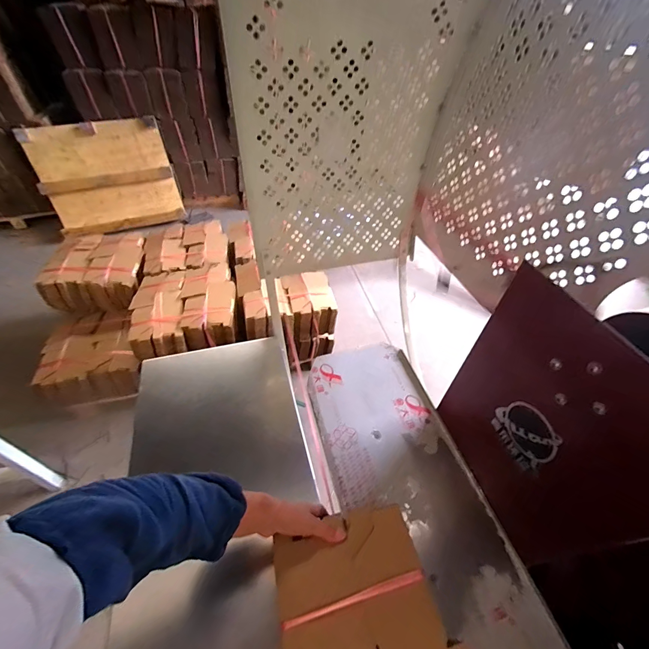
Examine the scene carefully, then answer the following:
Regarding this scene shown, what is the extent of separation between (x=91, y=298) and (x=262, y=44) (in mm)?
1488

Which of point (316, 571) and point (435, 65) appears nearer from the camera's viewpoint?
point (316, 571)

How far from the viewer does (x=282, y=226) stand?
976 mm

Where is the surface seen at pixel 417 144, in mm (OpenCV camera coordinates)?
(275, -532, 915)

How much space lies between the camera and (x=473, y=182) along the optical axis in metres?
0.785

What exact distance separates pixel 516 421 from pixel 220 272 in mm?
1425

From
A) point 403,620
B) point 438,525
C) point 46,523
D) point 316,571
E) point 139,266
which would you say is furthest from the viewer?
point 139,266

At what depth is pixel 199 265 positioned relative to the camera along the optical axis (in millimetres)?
1660

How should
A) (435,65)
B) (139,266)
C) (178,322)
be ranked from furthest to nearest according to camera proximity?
(139,266) → (178,322) → (435,65)

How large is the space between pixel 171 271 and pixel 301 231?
3.029 ft

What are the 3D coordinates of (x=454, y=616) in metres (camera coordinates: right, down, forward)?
(0.239, 0.540, 0.572)

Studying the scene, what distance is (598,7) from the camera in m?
0.475

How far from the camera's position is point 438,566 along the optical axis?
0.619 meters

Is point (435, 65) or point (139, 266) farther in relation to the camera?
point (139, 266)

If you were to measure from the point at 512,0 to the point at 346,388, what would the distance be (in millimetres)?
927

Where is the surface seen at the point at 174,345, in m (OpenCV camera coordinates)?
(-0.635, 0.090, 1.309)

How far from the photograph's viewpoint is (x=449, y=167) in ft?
2.797

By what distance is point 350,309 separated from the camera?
7.118ft

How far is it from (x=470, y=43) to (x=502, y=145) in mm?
257

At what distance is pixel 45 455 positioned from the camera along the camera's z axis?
1422 millimetres

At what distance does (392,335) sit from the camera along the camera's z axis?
2064mm

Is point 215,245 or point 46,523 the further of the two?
point 215,245

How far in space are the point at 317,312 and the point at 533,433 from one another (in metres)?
1.018
